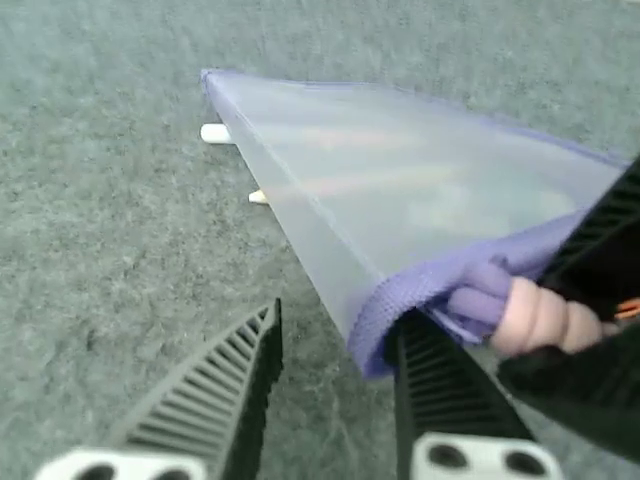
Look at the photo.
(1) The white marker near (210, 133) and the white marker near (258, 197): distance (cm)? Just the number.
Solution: 5.6
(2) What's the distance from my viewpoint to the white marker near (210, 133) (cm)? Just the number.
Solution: 27.4
